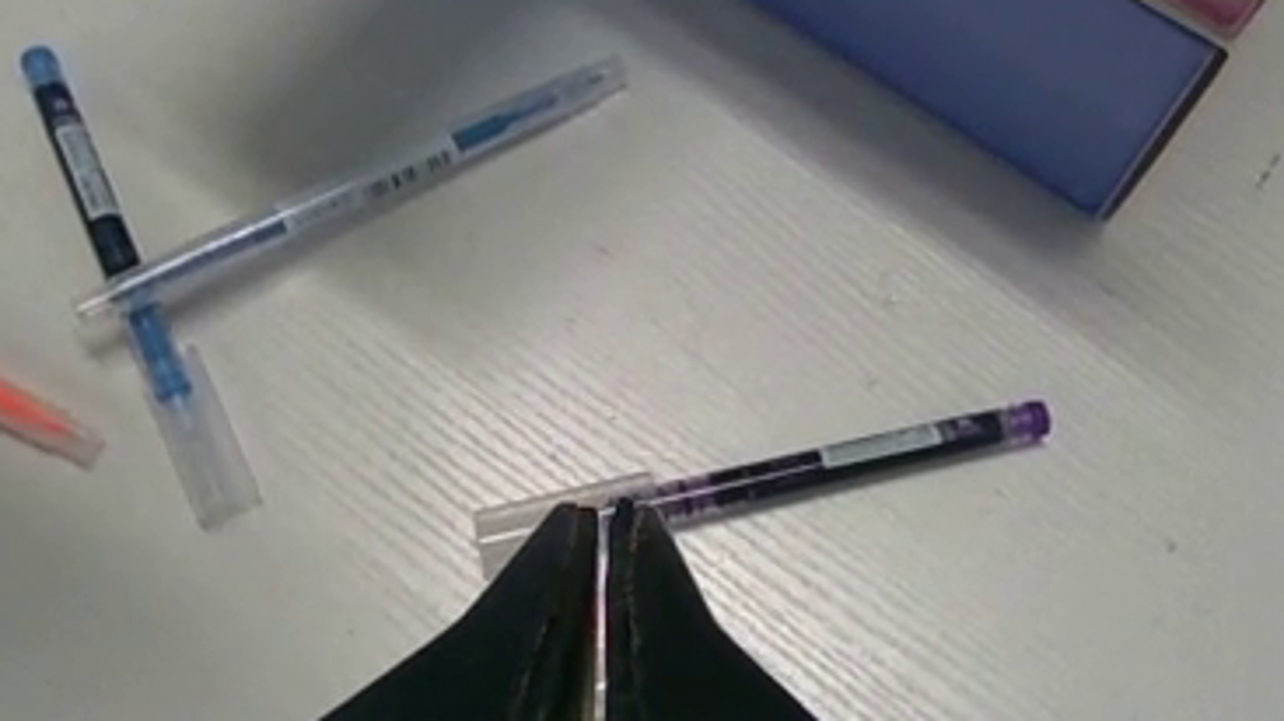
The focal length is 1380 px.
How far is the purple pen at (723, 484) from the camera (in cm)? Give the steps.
Physical span ≈ 14.1 cm
Opposite edges: (476, 543), (1048, 408)
Span in pixels = √((1048 − 476)² + (543 − 408)²) = 588 px
Distance = focal length × physical span / span in pixels = 1380 × 14.1 / 588 = 33.1 cm
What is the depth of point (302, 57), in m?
0.37
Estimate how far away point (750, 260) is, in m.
0.35
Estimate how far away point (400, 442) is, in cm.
33.1
